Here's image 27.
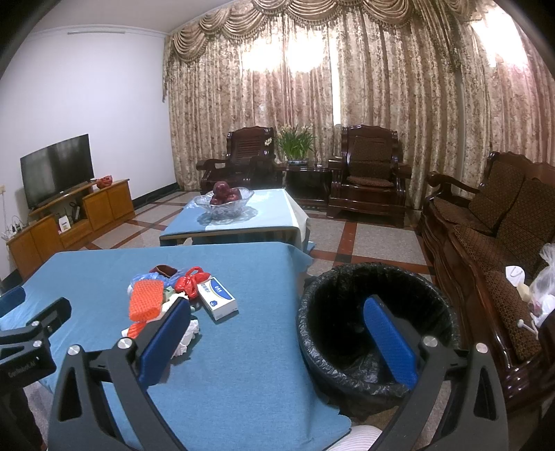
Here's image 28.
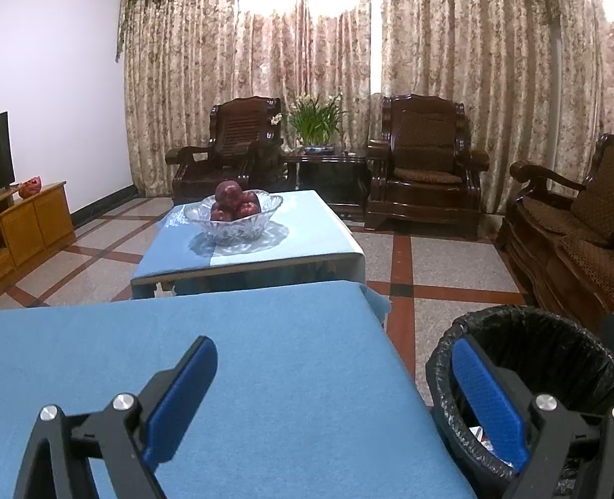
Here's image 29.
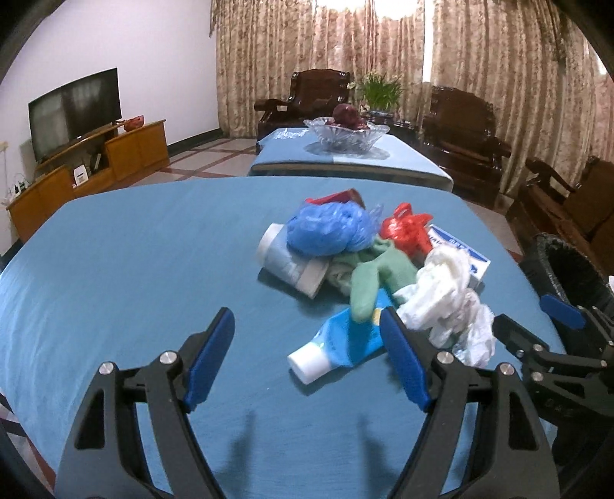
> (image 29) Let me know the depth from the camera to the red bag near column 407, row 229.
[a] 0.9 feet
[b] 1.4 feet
a
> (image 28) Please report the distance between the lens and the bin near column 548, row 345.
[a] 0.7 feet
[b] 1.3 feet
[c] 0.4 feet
b
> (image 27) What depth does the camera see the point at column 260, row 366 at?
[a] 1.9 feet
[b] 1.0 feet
b
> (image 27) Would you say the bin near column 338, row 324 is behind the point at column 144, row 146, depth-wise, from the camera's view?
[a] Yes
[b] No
b
